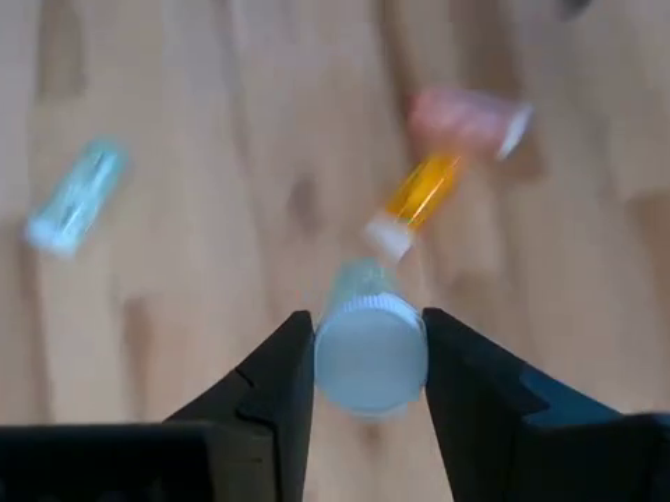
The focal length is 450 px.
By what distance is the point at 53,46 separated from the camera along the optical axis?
270 millimetres

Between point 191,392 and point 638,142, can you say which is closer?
point 191,392

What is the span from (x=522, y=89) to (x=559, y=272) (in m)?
0.12

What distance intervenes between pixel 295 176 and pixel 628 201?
203 mm

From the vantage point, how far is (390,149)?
0.895ft

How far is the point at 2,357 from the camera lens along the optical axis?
0.24 m

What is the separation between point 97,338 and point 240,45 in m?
0.19

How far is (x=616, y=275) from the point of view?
0.884ft

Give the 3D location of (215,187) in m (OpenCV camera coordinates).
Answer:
(-0.070, -0.037, 0.263)

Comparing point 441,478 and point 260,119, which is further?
point 260,119

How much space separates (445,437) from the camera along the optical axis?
8.7cm

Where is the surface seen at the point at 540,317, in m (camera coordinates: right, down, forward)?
(0.119, 0.038, 0.263)

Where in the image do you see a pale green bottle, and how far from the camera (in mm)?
(370,356), 96 mm

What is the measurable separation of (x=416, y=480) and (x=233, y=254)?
16.1cm

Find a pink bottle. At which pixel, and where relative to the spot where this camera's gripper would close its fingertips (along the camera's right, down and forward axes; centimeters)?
[468,117], offset (7.3, -10.0, 16.9)

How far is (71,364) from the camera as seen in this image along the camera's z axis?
0.24 metres

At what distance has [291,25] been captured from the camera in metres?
0.28

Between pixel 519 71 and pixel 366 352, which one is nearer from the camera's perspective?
pixel 366 352

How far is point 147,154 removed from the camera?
26.4 centimetres
